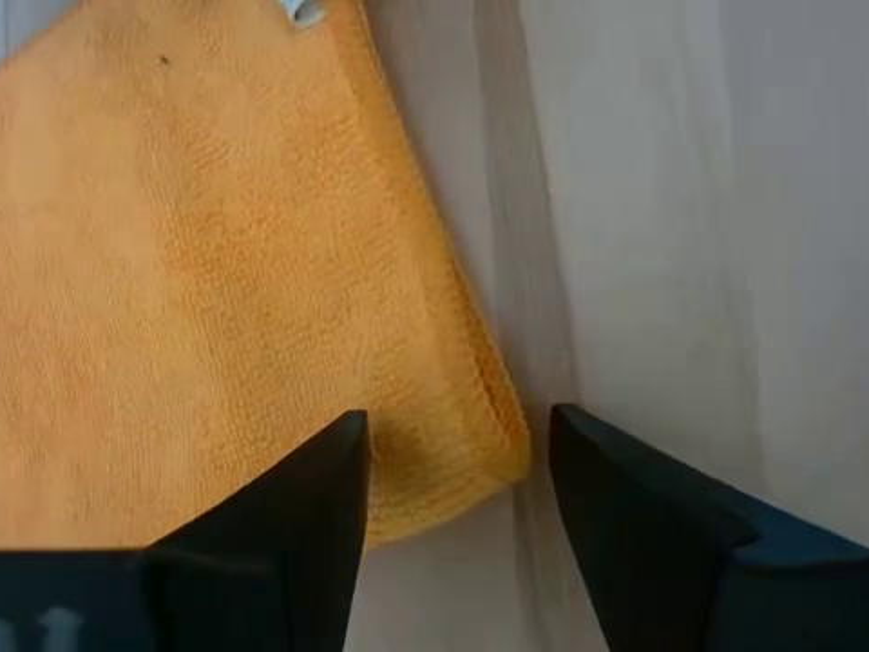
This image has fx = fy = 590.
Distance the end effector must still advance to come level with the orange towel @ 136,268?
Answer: 4.6 cm
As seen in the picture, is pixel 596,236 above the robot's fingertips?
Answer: yes
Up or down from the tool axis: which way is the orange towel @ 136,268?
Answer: up
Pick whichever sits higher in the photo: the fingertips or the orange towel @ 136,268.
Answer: the orange towel @ 136,268
